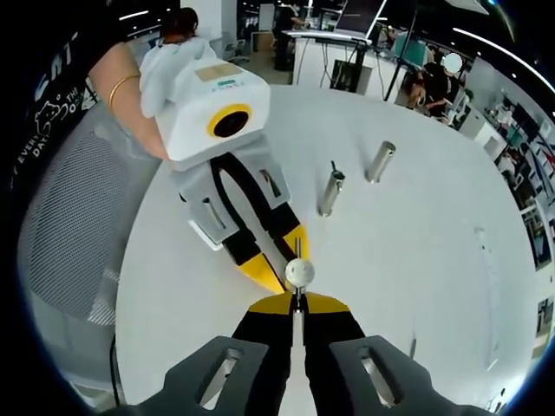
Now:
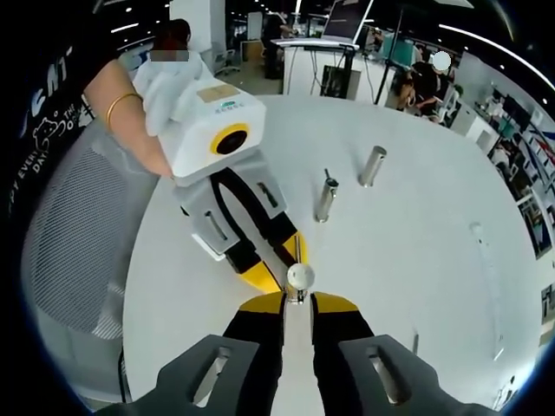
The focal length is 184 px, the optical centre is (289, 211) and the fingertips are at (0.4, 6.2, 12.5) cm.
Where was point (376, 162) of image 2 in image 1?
[384, 158]
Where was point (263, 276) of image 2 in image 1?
[262, 269]
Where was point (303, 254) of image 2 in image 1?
[303, 249]
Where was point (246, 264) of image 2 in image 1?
[245, 255]
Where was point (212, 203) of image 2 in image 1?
[211, 189]
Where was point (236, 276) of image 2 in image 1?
[234, 267]
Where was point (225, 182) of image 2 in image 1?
[227, 168]
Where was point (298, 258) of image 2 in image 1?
[298, 253]
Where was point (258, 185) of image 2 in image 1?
[261, 173]
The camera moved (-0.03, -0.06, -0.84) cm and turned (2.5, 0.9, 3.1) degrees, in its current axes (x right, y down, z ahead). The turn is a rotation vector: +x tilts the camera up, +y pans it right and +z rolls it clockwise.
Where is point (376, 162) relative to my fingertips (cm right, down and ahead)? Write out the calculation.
Same point in image 1: (384, 158)
Lens distortion: too large to triangulate
Depth ~ 21.8 cm
Right of the camera ~ 11.5 cm
Down from the camera ~ -6.5 cm
From the fingertips = (right, down, depth) - fingertips = (11.5, -6.5, 21.8) - (0.4, 6.2, 12.5) = (11.1, -12.7, 9.3) cm
Would closing now pinch that exact spot? no
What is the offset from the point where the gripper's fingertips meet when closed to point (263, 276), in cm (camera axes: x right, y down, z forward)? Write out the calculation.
Same point in image 1: (262, 269)
Lens distortion: small
Without the rotation = (262, 269) rotated by (-2.5, -0.9, -3.1) degrees = (262, 280)
Shift in y = 280 - 276 = 4 px, too small to triangulate
Depth ~ 13.7 cm
Right of the camera ~ -2.0 cm
Down from the camera ~ 5.2 cm
From the fingertips = (right, down, depth) - fingertips = (-2.0, 5.2, 13.7) - (0.4, 6.2, 12.5) = (-2.4, -1.0, 1.2) cm
Would closing now pinch that exact spot? maybe
